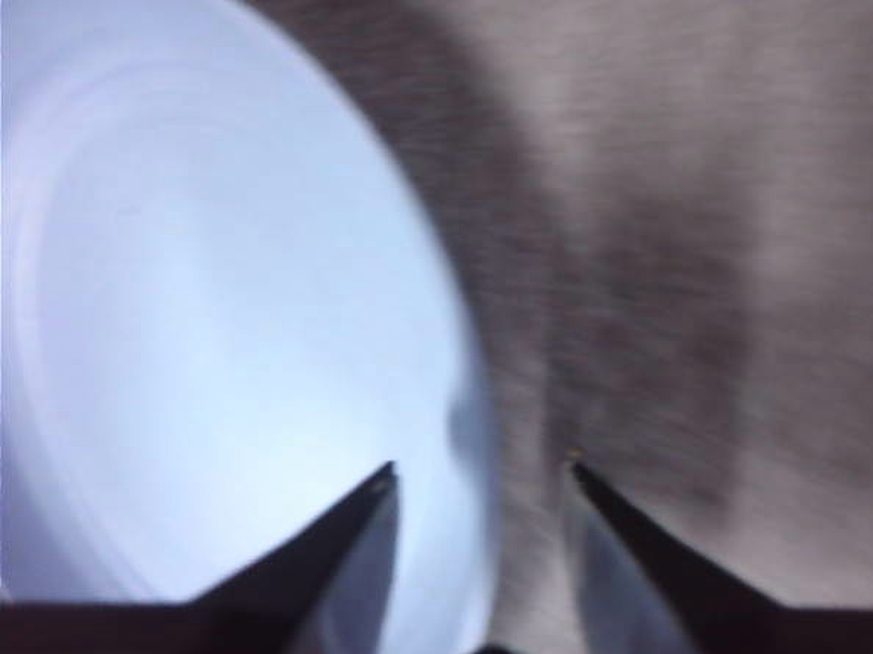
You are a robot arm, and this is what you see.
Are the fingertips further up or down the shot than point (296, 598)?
Up
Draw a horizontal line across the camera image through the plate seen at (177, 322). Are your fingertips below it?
Yes
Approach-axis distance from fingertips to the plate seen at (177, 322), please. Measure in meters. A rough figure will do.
About 0.07 meters
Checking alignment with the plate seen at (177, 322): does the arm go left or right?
Left
